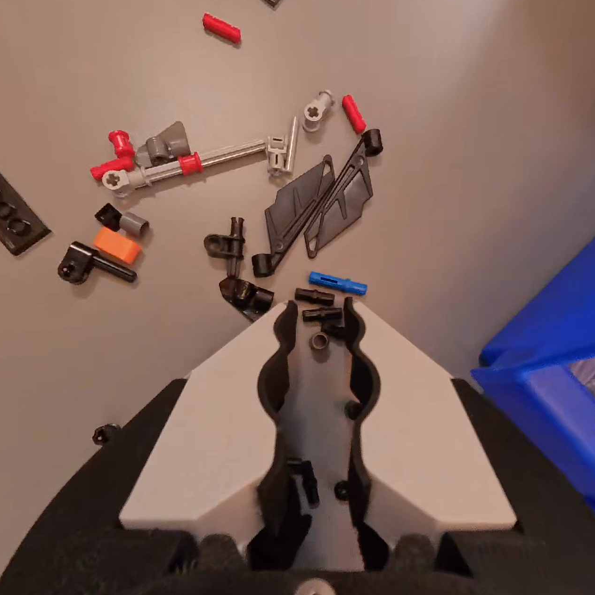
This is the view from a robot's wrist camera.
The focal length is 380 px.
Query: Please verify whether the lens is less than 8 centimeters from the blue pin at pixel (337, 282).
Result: no
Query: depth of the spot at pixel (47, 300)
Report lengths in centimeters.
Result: 15.3 centimeters
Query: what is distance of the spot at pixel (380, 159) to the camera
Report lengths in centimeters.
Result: 17.0 centimeters
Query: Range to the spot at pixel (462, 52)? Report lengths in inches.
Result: 7.1 inches
